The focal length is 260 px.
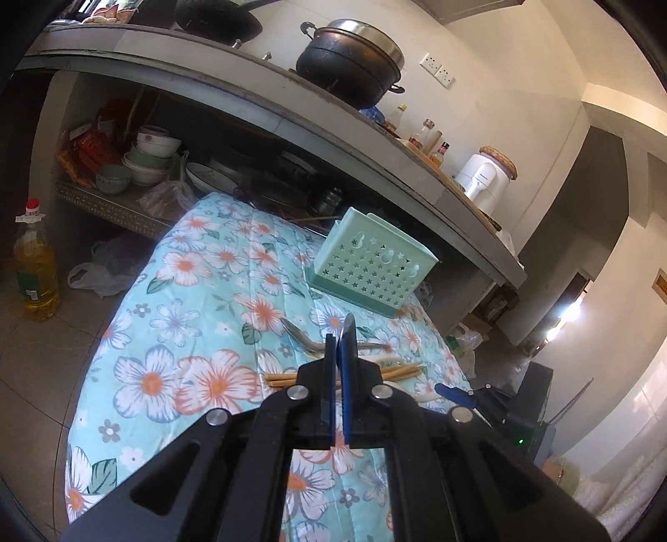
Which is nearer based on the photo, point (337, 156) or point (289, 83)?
point (289, 83)

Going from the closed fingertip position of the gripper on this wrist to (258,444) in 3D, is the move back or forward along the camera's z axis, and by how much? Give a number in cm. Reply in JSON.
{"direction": "back", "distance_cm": 7.4}

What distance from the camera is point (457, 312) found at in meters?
0.884

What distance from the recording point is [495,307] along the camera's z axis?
12.876ft

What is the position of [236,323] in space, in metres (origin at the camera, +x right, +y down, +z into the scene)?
(-0.097, 0.043, 0.241)

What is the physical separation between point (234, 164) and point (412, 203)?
596mm

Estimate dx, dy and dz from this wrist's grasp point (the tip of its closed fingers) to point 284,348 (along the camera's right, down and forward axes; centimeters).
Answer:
(-5.2, 3.7, 13.3)

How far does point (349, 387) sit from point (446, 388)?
0.881ft

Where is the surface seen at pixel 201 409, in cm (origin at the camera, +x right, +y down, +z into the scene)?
(-9.6, 9.3, 15.1)

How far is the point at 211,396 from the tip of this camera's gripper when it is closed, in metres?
0.113

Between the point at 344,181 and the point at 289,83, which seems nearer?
the point at 289,83

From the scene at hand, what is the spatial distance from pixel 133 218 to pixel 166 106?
1.916 feet

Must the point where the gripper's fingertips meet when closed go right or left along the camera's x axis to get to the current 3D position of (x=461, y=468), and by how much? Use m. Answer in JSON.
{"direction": "right", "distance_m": 0.034}

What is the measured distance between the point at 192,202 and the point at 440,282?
863 millimetres

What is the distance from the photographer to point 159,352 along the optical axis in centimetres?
17.0

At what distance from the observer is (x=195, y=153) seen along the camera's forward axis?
0.788 meters

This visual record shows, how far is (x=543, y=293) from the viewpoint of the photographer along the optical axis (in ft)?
11.748

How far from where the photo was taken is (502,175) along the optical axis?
863mm

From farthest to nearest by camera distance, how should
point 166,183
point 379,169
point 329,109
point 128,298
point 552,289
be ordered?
point 552,289
point 166,183
point 379,169
point 329,109
point 128,298

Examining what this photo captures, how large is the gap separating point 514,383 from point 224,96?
326.2cm

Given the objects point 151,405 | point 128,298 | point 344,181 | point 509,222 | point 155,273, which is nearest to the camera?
point 151,405

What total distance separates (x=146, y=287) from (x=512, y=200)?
173.6 cm

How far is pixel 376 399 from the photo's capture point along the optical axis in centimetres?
7.5

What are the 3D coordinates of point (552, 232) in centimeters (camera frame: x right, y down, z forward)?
(397.1, -87.8, 335.1)

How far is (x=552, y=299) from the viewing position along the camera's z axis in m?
3.476

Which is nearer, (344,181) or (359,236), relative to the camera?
(359,236)

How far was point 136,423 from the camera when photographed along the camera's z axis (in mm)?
111
